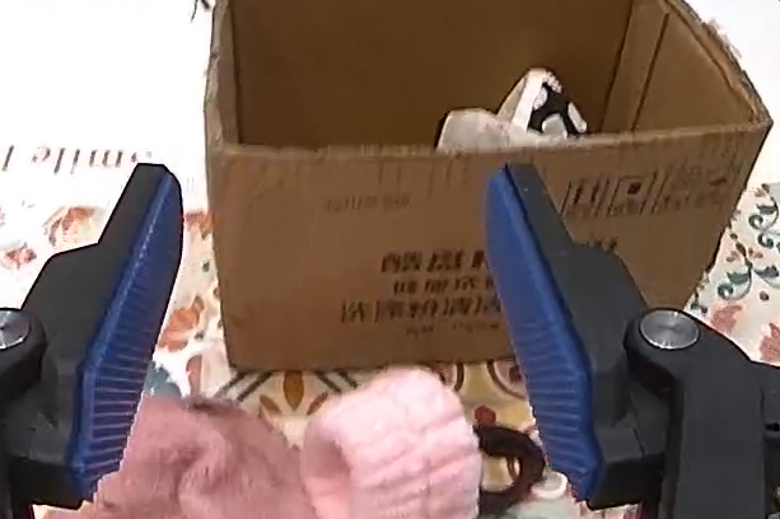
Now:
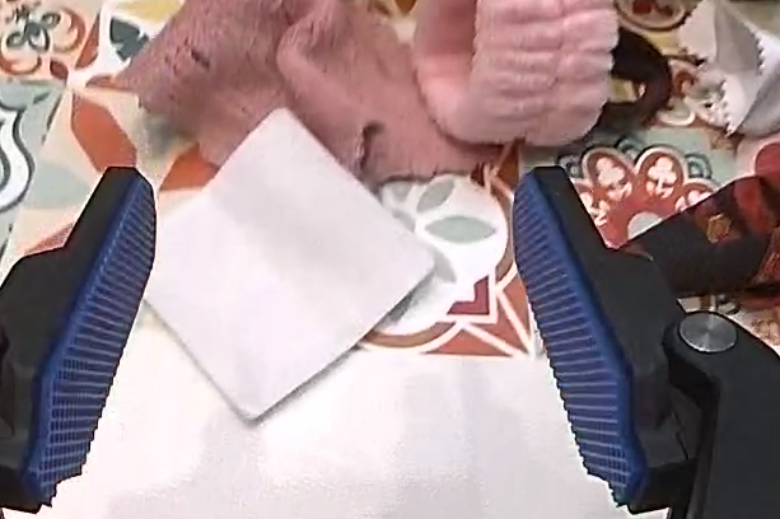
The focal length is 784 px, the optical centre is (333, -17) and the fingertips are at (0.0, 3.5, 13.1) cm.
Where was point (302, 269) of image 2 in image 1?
out of view
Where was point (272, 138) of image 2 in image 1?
out of view
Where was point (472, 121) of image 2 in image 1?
out of view
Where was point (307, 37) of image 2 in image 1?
[203, 480]
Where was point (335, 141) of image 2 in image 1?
out of view
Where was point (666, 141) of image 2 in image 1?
[538, 516]
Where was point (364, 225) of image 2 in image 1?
out of view
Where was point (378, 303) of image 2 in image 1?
out of view
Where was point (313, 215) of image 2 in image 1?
out of view
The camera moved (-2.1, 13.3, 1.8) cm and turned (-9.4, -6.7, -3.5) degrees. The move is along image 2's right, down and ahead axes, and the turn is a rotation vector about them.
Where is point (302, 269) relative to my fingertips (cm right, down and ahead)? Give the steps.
Match in image 1: out of view, so can't triangulate
Depth by eye ~ 24.3 cm
Right of the camera ~ -1.0 cm
Down from the camera ~ 9.3 cm
Offset = (right, down, depth) - fingertips = (-1.0, 9.3, 24.3) - (0.0, 3.5, 13.1) = (-1.0, 5.8, 11.2) cm
Would the fingertips close on that exact spot? no
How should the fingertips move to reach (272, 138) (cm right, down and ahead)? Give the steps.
Match in image 1: out of view, so can't triangulate
Depth by eye ~ 26.7 cm
Right of the camera = (x - centre x) * depth / focal length = (272 - 333) * 26.7 / 784 = -2.1 cm
Down from the camera = (y - centre y) * depth / focal length = (138 - (-17)) * 26.7 / 784 = 5.3 cm
Offset = (right, down, depth) - fingertips = (-2.1, 5.3, 26.7) - (0.0, 3.5, 13.1) = (-2.1, 1.8, 13.6) cm
Would the fingertips close on that exact spot? no
